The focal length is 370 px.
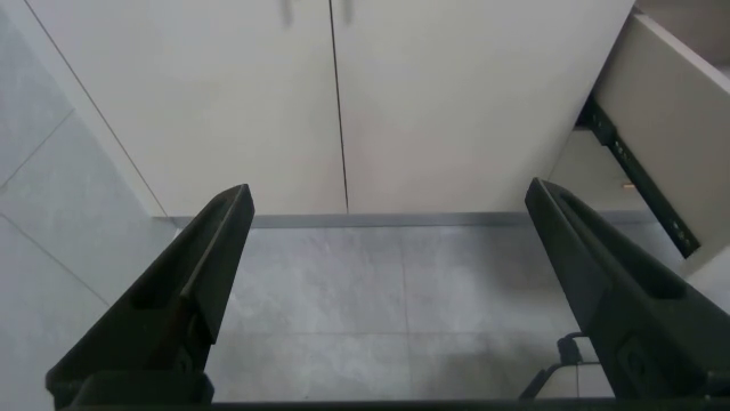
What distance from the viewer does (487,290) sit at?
865 millimetres

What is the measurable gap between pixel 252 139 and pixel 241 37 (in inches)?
7.79

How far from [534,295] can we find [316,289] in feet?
1.663

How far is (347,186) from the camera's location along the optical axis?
80.3 centimetres

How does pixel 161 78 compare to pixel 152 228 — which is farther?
pixel 152 228

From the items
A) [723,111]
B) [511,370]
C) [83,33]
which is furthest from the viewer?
[511,370]

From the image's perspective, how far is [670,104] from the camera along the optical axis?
19.39 inches

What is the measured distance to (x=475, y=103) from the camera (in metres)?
0.642

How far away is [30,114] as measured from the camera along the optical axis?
0.569 metres

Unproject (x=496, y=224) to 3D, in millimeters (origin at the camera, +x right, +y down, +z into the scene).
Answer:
(350, 38, 989)

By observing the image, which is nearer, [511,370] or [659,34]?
[659,34]

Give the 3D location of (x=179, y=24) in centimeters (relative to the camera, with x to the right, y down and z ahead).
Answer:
(-27.1, -27.0, 53.4)

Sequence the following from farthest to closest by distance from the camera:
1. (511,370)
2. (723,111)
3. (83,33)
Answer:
(511,370) > (83,33) > (723,111)

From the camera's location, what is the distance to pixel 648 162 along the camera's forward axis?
1.763ft

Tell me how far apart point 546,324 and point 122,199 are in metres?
0.953

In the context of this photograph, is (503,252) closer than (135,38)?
No

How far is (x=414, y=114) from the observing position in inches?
25.97

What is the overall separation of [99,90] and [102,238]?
0.287 meters

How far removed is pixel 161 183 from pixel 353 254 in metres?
0.470

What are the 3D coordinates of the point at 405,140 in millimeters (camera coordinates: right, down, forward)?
(76, -131, 706)

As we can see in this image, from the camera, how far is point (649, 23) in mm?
528

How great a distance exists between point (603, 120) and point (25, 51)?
934 millimetres

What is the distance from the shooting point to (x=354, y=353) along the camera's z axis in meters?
0.783
